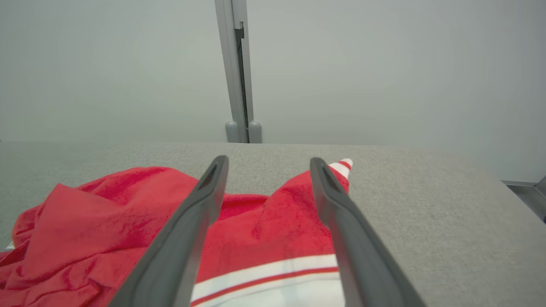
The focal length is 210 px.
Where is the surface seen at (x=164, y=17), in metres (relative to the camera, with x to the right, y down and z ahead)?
(-0.241, -0.302, 0.460)

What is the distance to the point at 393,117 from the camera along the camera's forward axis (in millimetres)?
571

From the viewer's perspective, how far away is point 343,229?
0.228 ft

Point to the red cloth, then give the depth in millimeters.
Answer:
(107,213), 159 millimeters

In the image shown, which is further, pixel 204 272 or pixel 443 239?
pixel 443 239

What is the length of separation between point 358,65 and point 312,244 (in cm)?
47.0

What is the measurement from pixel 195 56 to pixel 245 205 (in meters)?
0.450

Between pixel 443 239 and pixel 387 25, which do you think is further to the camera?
pixel 387 25

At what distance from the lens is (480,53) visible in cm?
45.4

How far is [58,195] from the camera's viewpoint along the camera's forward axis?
0.571ft

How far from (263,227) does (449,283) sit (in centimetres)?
17.3

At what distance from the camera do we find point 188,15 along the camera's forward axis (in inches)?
17.91

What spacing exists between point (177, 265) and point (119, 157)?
34.3cm

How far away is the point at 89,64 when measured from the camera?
536mm

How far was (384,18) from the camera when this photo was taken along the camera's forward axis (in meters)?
0.432

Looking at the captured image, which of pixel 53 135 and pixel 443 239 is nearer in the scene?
pixel 443 239

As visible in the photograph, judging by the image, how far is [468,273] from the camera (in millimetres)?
180

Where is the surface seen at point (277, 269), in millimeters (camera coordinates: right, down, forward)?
(4, 88, 152)
